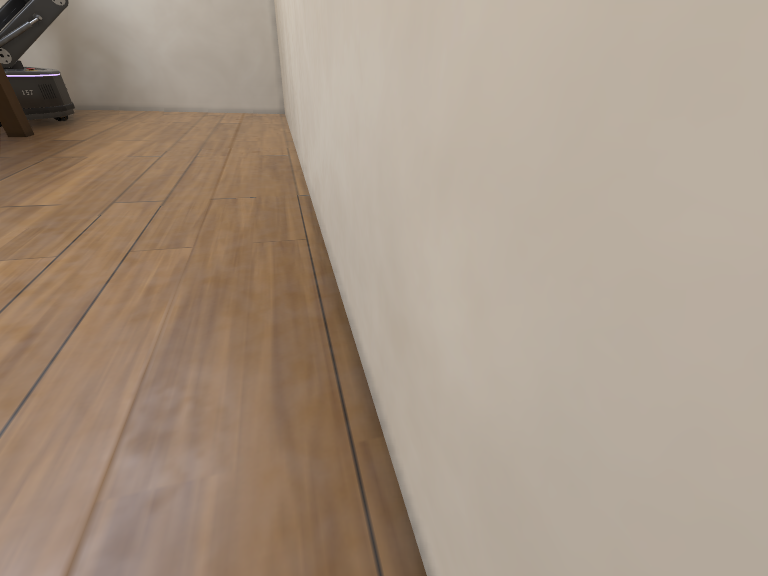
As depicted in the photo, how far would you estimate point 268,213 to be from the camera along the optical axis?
0.98m

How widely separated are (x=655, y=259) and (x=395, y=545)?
35.1 cm

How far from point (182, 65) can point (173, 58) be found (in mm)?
59

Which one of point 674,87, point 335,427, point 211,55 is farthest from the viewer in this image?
point 211,55

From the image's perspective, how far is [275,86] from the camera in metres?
2.56

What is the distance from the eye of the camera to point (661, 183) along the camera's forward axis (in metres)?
0.08

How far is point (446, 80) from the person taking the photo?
175 millimetres

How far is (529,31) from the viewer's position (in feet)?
0.38

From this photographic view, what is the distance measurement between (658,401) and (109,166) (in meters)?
1.69

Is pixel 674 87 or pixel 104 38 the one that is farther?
pixel 104 38

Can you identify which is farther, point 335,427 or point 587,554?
point 335,427

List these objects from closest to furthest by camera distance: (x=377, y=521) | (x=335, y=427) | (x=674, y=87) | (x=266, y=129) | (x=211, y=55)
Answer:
1. (x=674, y=87)
2. (x=377, y=521)
3. (x=335, y=427)
4. (x=266, y=129)
5. (x=211, y=55)

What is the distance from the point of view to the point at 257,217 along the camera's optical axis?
95.4 centimetres

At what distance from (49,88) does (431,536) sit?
8.800ft

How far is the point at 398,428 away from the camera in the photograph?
0.35 meters

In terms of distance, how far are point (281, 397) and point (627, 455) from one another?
42.5cm

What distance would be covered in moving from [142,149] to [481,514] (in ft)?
6.22

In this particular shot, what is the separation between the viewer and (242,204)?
1030 mm

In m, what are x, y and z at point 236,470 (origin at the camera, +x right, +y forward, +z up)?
(-0.162, 0.373, -0.200)

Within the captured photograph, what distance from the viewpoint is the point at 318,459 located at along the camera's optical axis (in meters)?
0.39

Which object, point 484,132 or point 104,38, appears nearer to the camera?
point 484,132

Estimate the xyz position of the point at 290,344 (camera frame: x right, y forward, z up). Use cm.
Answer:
(-14.9, 54.1, -9.0)

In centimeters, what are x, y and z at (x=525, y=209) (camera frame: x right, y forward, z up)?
(5.3, 12.9, 3.0)
